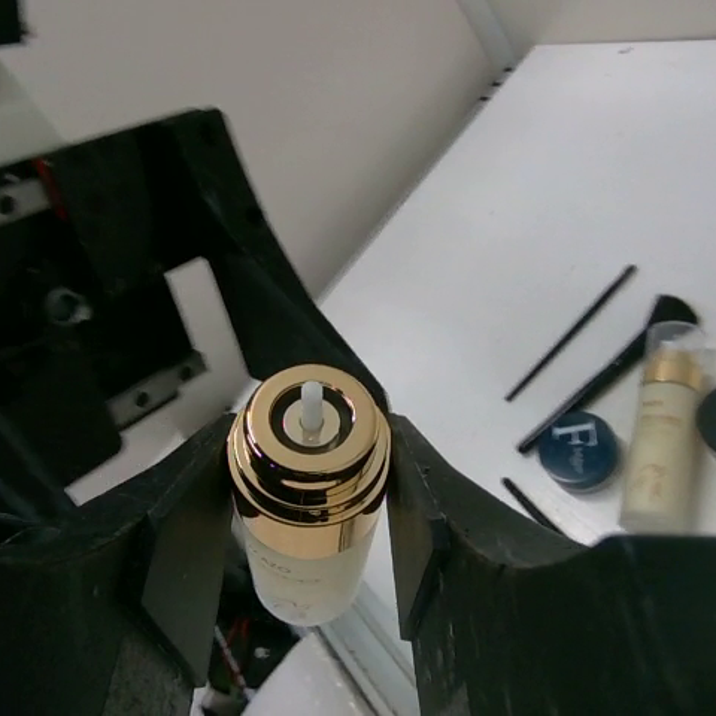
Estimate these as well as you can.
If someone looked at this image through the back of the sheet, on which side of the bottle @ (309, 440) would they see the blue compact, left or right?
left
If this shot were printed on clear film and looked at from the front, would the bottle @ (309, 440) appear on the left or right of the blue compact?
left
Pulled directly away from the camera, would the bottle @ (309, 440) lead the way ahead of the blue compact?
no
